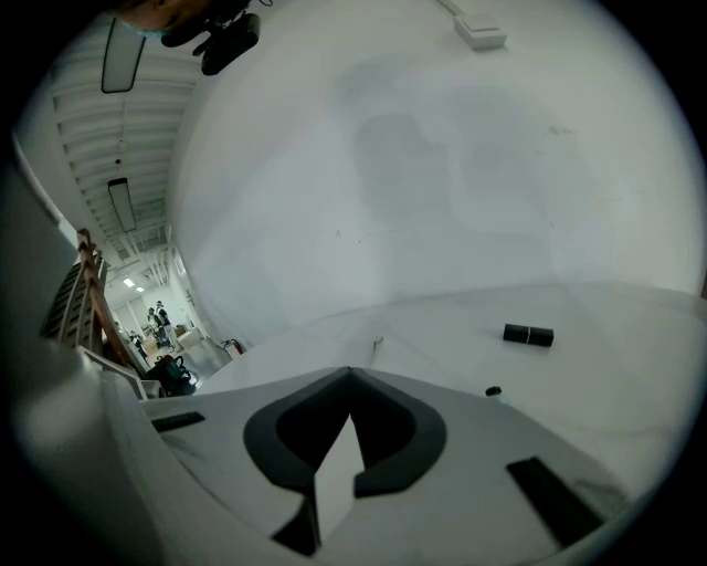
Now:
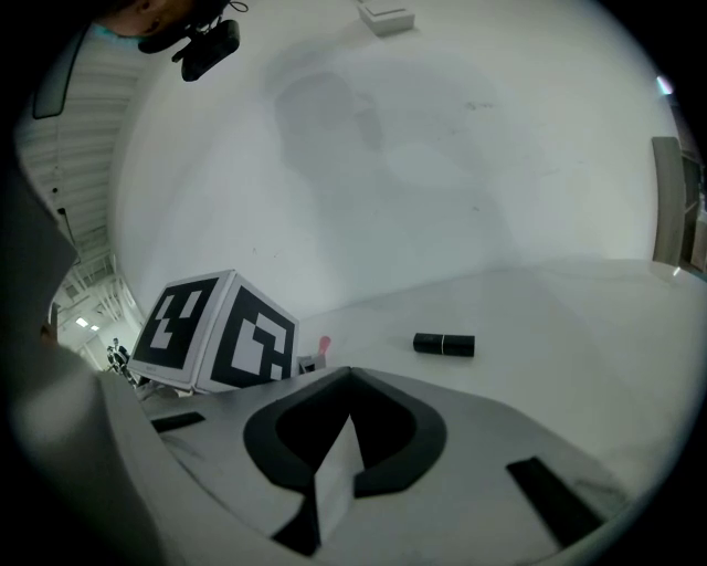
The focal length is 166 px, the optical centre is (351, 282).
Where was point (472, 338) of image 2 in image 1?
[551, 332]
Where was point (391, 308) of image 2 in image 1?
[473, 304]
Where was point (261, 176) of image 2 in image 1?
[359, 164]
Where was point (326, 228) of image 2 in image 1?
[420, 221]
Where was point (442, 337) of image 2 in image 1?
[528, 329]
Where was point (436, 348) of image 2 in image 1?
[523, 338]
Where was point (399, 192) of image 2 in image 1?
[492, 199]
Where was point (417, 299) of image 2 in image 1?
[496, 298]
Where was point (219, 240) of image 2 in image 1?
[301, 219]
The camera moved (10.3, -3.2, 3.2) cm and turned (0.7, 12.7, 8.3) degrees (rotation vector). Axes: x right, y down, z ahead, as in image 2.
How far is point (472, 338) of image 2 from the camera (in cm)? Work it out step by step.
Same point in image 1: (551, 332)
Lens distortion: too large to triangulate
Depth ≈ 15.6 cm
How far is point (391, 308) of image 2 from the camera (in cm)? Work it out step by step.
Same point in image 1: (473, 304)
Lens distortion: too large to triangulate
Depth ≈ 30.4 cm
